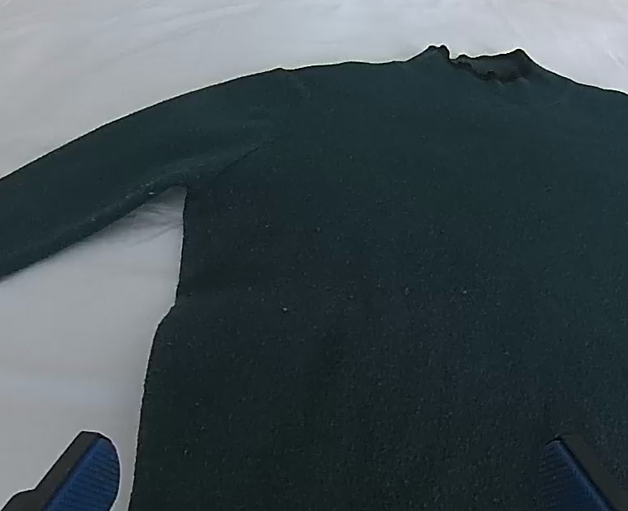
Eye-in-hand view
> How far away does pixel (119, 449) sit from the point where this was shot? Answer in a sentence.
The camera sees pixel (119, 449) at a depth of 250 mm.
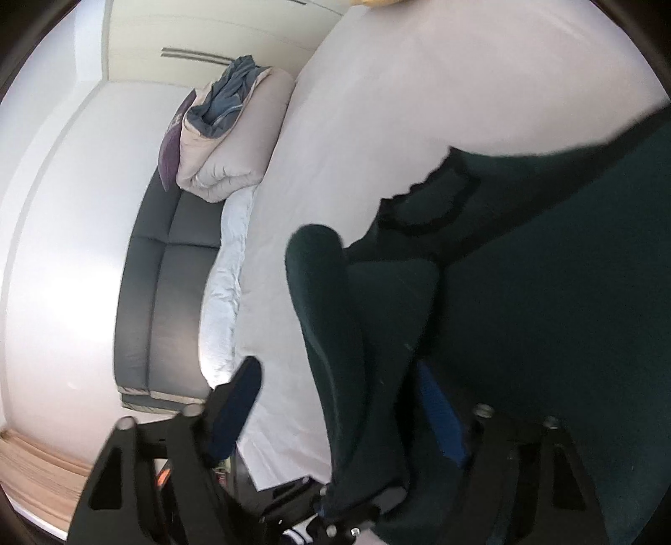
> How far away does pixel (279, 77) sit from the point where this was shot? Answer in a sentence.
The camera sees pixel (279, 77) at a depth of 903 mm.
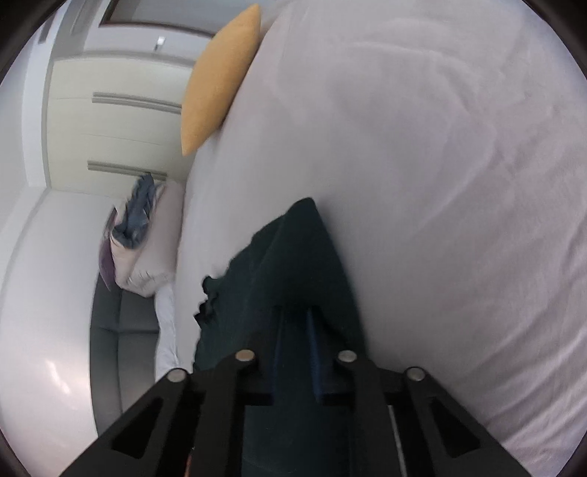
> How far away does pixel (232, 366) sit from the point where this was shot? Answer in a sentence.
The camera sees pixel (232, 366) at a depth of 68 mm.
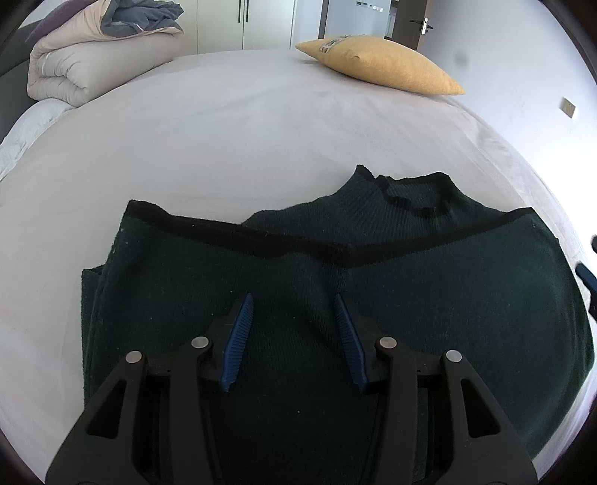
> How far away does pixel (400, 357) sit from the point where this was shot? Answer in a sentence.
The camera sees pixel (400, 357) at a depth of 65 mm.
